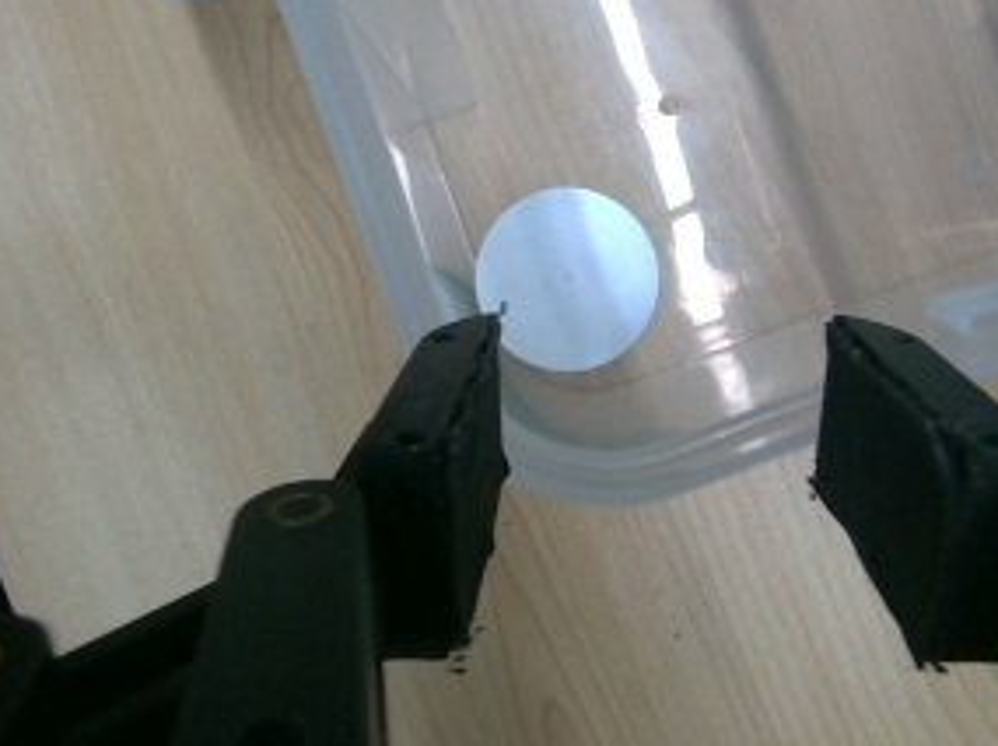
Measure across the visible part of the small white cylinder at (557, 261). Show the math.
Actual size ≈ 5.2 cm
Edge pixels: (519, 200), (618, 357)
Size in pixels = √((618 - 519)² + (357 - 200)²) = 186 px
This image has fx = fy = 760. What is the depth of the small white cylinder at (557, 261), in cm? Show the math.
Distance = focal length · actual size / size in pixels = 760 · 5.2 / 186 = 21.2 cm
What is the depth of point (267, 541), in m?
0.064
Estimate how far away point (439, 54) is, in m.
0.217
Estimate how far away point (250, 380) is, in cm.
21.7
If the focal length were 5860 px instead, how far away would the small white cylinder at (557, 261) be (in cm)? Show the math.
Distance = focal length · actual size / size in pixels = 5860 · 5.2 / 186 = 163.8 cm
